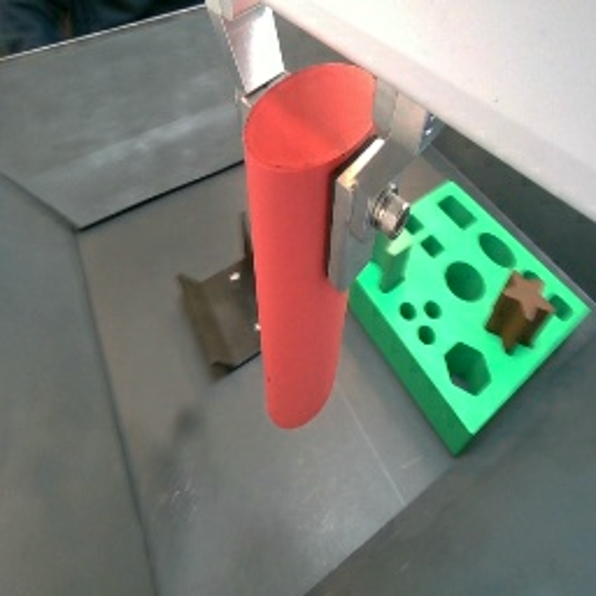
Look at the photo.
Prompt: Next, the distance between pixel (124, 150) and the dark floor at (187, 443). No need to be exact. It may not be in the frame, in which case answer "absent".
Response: about 0.38 meters

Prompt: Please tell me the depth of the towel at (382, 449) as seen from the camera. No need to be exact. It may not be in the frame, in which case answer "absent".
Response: absent

